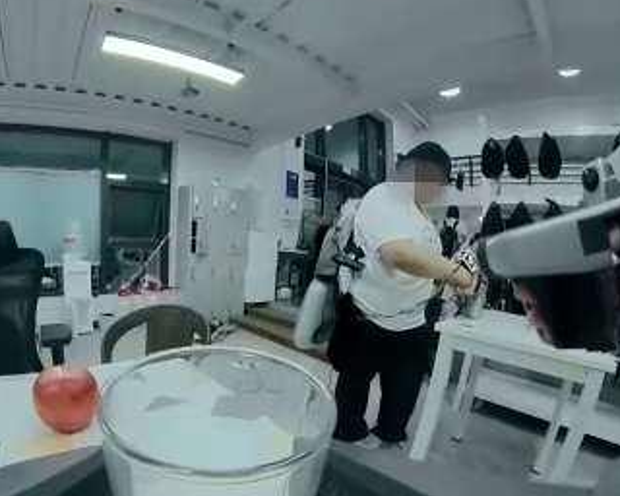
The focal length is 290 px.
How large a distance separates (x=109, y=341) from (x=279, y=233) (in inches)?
166.71

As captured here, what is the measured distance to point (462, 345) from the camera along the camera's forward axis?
99.1 cm

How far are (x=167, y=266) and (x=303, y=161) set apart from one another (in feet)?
10.886

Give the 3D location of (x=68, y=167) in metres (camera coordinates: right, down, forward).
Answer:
(-2.935, -1.196, 2.902)

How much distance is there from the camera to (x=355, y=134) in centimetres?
780.1

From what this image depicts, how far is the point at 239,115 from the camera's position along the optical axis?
4077 mm

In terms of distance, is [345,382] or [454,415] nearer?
[345,382]

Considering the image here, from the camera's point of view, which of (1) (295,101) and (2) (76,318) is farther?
(1) (295,101)

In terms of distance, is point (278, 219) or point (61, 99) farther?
point (278, 219)

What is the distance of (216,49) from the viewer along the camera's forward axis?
2571 millimetres

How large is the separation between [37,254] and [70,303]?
215.9 centimetres

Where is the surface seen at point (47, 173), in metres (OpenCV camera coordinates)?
(-3.113, -1.115, 2.687)

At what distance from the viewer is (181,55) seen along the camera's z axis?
2034mm

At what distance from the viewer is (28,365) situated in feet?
2.185

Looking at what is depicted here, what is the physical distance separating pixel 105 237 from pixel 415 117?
8.552 meters

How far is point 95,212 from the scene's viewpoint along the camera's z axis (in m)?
3.157

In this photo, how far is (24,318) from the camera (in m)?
0.691

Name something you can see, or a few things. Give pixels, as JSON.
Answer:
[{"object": "clear glass", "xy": [212, 471]}]
